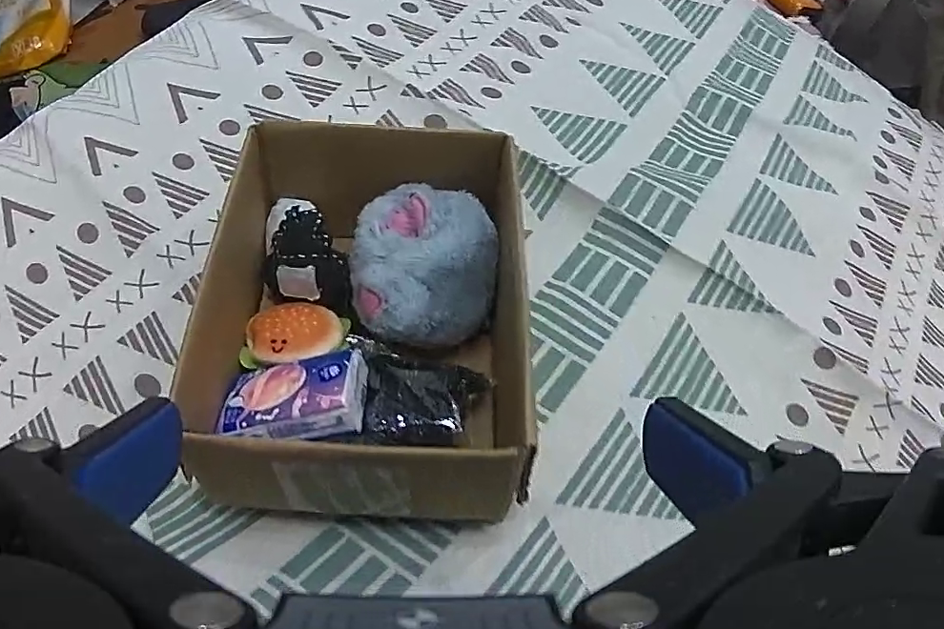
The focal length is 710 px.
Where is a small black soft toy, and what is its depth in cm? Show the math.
Position in the image: (303, 267)
Endpoints: (307, 200), (307, 300)
Apparent span = 300 − 200 = 100 px
True span ≈ 5.6 cm
Depth = focal length × true span / apparent span = 710 × 5.6 / 100 = 39.8 cm
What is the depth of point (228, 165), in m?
0.501
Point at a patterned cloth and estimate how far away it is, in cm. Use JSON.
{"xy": [758, 241], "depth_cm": 47.5}
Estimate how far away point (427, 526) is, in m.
0.342
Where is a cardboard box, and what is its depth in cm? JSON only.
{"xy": [335, 164], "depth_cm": 41.7}
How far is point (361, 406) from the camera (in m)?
0.333
